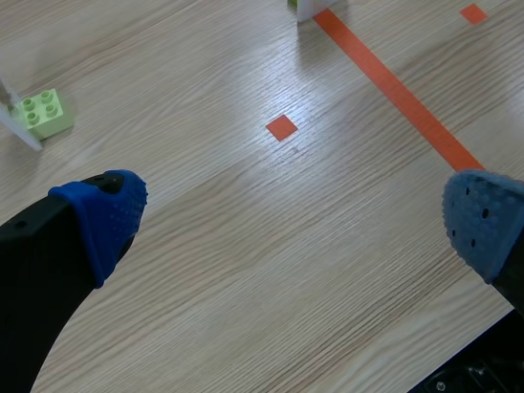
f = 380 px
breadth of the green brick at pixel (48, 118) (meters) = 0.034
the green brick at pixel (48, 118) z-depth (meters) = 0.324
